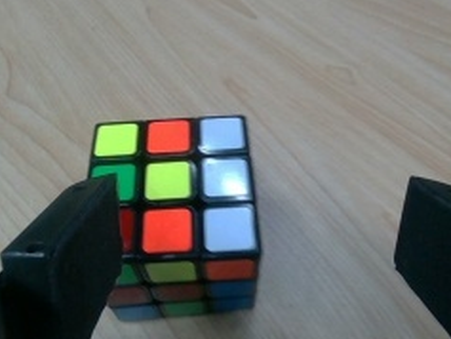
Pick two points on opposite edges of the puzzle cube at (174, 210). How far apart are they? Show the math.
Real size ~ 7.4 cm
Endpoints: (166, 120), (185, 314)
Apparent size = sqrt((185 - 166)**2 + (314 - 120)**2) = 195 px
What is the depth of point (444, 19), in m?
0.275
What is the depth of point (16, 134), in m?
0.224
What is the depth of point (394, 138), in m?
0.218
